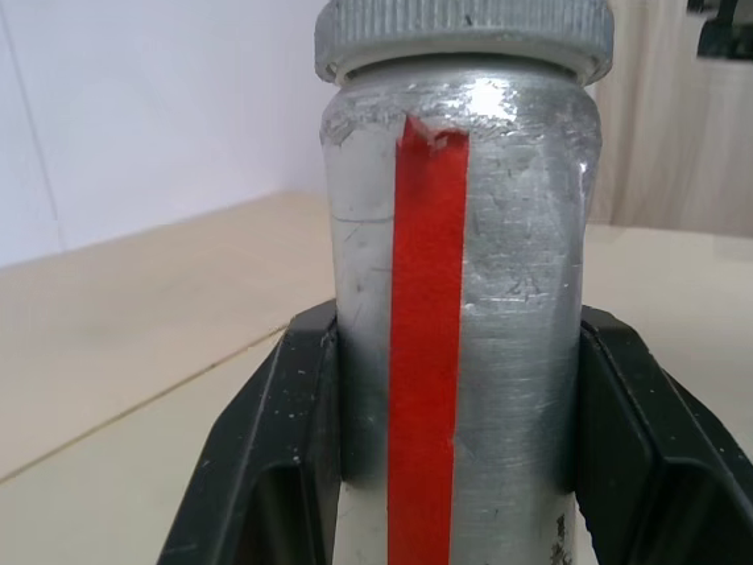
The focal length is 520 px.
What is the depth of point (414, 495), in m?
0.073
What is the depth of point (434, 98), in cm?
6.6
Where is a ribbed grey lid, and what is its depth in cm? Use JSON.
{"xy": [532, 13], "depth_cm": 6.4}
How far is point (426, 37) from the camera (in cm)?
6.5
